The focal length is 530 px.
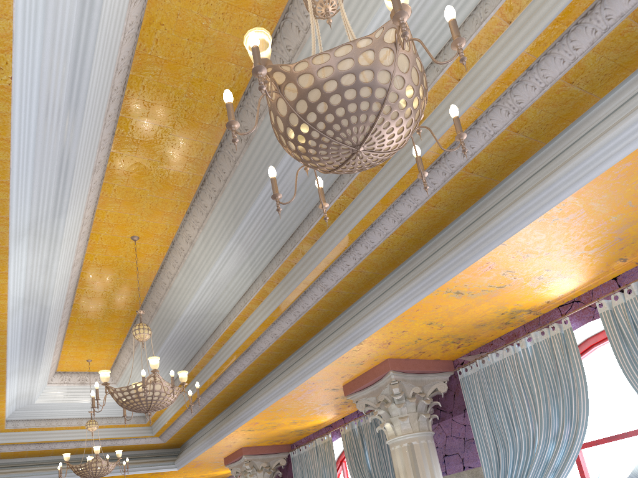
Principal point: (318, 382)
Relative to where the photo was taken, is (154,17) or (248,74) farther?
(248,74)

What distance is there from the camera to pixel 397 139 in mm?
2318

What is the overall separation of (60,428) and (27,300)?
4.66 meters

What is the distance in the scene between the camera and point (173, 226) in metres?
6.01

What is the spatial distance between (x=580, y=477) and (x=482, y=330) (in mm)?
1982

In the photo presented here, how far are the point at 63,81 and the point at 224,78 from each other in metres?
1.28

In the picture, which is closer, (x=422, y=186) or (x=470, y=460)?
(x=422, y=186)

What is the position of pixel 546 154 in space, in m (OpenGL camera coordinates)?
(1.69, 1.69, -3.95)

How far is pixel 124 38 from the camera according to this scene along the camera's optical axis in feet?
11.8

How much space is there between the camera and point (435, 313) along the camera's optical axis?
5.25 meters

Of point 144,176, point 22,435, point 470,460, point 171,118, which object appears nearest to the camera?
point 171,118

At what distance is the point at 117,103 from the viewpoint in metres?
4.24

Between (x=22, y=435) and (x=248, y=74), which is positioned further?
(x=22, y=435)

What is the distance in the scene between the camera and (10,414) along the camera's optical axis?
31.3 ft

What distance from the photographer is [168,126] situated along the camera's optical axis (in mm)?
4623

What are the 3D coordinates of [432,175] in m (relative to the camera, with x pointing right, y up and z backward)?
(0.88, 1.60, -4.13)

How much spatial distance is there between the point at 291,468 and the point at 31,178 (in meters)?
7.60

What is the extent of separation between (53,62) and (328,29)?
1807 mm

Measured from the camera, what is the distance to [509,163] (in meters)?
4.05

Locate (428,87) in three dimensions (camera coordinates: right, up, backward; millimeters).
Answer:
(747, 2004, -3623)

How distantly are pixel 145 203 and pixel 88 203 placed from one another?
23.2 inches

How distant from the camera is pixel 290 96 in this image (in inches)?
83.9

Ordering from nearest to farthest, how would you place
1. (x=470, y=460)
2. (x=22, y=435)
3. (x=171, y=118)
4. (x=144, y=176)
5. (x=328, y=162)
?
(x=328, y=162), (x=171, y=118), (x=144, y=176), (x=470, y=460), (x=22, y=435)
